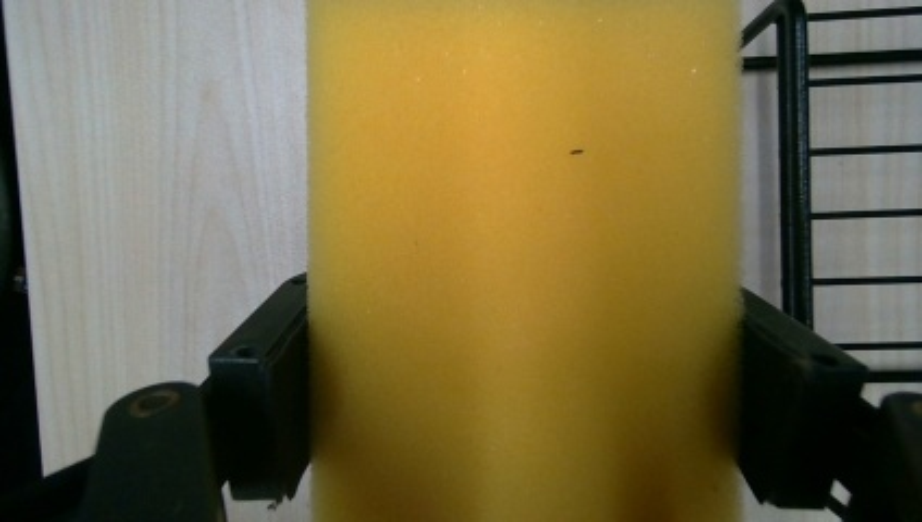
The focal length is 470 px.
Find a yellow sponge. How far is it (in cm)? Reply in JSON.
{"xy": [522, 262], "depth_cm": 6.0}
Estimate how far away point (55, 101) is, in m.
0.165
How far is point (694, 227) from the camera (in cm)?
6.2
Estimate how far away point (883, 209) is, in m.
0.157
